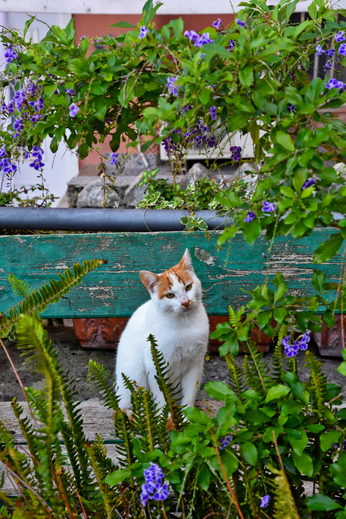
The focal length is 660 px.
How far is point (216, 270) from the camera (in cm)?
142.1
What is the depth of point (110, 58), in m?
1.004
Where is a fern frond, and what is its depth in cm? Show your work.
Position in the image: (167, 385)
Opposite edges: (150, 334), (180, 426)
Apparent span = sqrt((180 - 150)^2 + (426 - 334)^2) = 97 px
Real span ≈ 15.5 cm
Depth = focal length * real span / apparent span = 660 * 15.5 / 97 = 105.5 cm
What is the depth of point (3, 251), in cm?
141.9
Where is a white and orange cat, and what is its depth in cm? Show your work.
Position in the image: (168, 332)
Opposite edges: (129, 410), (187, 248)
Apparent span = sqrt((187 - 129)^2 + (410 - 248)^2) = 172 px
Real span ≈ 35.6 cm
Depth = focal length * real span / apparent span = 660 * 35.6 / 172 = 136.6 cm
